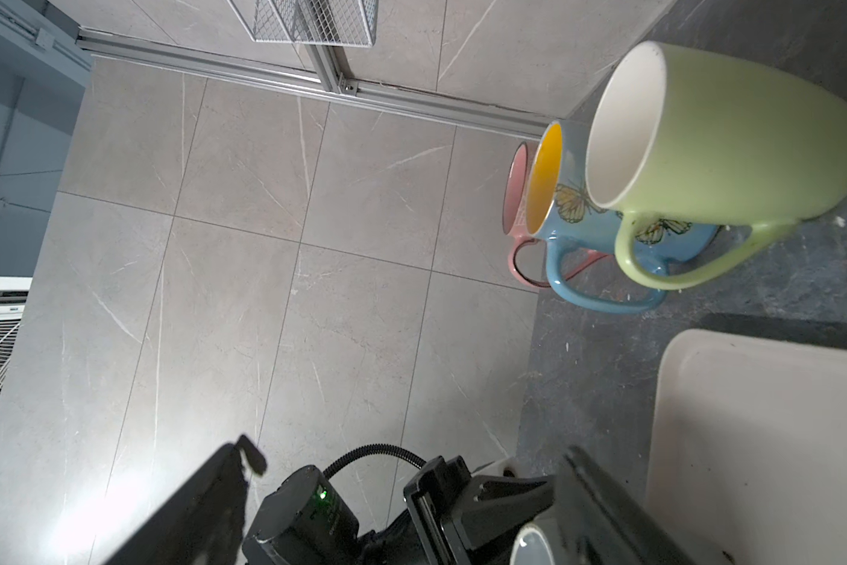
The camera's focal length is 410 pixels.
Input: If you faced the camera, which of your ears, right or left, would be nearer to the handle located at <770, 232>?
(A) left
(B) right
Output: (A) left
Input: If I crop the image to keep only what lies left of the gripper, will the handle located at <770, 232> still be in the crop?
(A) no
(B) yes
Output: (A) no
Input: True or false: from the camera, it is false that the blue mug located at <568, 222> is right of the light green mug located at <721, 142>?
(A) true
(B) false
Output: (A) true
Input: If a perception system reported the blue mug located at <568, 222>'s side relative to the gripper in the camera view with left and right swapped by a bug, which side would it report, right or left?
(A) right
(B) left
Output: (B) left
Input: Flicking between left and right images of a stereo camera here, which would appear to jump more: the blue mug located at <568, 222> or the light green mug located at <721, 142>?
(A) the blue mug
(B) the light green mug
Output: (B) the light green mug
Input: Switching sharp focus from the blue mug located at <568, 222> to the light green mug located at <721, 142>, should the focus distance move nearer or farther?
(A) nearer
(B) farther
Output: (A) nearer
